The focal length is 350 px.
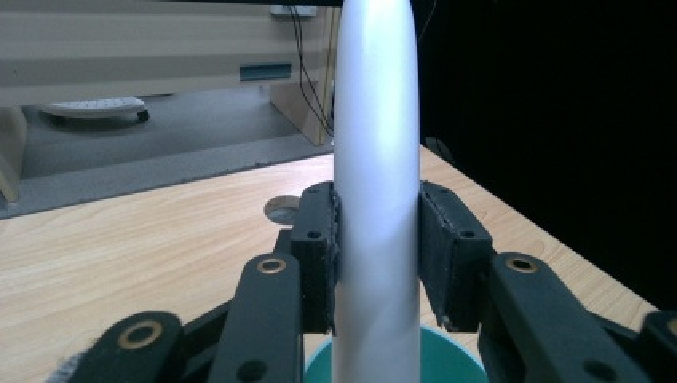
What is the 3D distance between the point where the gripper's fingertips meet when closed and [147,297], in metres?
0.23

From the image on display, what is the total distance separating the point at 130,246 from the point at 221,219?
3.15 inches

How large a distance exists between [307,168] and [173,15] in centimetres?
94.7

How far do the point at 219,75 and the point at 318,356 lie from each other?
4.196 feet

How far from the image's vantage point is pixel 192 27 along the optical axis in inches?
43.84

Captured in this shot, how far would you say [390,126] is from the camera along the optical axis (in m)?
0.09

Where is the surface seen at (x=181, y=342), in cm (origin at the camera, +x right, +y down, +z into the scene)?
(-2.7, 2.6, 5.9)

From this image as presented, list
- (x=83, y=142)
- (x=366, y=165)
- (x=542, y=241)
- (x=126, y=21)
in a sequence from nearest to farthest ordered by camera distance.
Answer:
1. (x=366, y=165)
2. (x=542, y=241)
3. (x=126, y=21)
4. (x=83, y=142)

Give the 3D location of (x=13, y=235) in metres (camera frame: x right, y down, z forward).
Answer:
(-0.276, 0.037, 0.292)

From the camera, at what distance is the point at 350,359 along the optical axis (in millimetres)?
93

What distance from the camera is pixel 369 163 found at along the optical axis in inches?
3.67

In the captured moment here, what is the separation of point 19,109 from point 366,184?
185.4 centimetres

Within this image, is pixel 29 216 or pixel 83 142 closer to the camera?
pixel 29 216

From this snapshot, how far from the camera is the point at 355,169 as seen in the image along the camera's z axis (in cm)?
9.4

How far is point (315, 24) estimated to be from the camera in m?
1.30

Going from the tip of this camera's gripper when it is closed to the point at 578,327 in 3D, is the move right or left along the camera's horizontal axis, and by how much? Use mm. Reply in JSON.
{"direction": "right", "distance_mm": 27}

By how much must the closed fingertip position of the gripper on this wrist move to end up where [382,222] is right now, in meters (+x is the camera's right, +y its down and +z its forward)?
(0.002, 0.006, -0.020)

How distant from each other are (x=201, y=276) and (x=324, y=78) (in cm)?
127.4

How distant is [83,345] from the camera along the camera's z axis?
228 millimetres

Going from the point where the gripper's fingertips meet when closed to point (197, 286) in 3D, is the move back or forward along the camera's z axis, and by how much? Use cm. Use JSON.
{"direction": "forward", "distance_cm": 16.3}

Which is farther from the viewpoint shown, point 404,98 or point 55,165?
point 55,165

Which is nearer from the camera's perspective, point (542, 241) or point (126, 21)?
point (542, 241)

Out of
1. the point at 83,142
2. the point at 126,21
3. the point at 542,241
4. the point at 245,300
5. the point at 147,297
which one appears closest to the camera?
the point at 245,300

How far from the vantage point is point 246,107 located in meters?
1.83

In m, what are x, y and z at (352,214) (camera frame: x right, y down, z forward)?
(0.004, 0.006, 0.094)

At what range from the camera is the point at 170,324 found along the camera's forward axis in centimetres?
5.9

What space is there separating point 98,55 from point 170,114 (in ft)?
2.14
